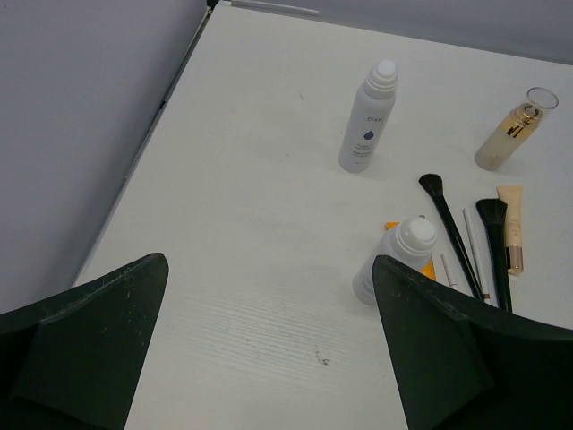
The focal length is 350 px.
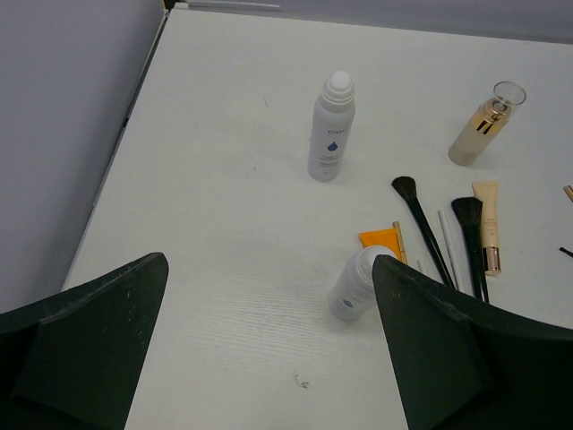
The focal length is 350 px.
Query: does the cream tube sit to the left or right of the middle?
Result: right
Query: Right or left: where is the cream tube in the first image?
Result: right
